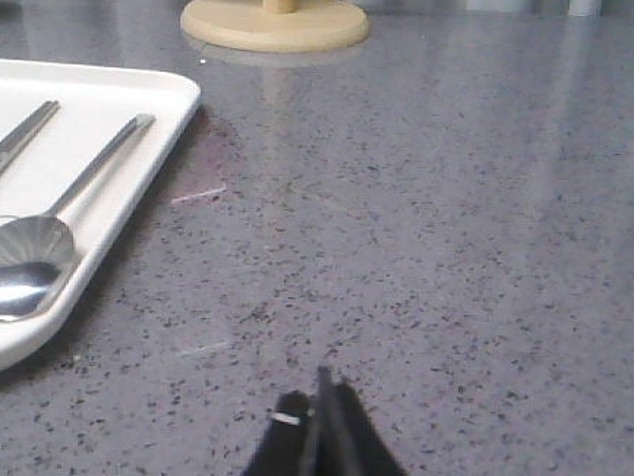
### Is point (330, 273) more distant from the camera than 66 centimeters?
no

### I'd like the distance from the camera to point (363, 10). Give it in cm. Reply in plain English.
Point (363, 10) appears at a camera distance of 64.9 centimeters.

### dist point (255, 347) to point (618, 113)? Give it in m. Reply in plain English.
Point (618, 113) lies at a distance from point (255, 347) of about 0.310 meters.

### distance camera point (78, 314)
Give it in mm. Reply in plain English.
The distance between the lens and point (78, 314) is 245 millimeters.

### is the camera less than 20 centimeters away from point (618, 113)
no

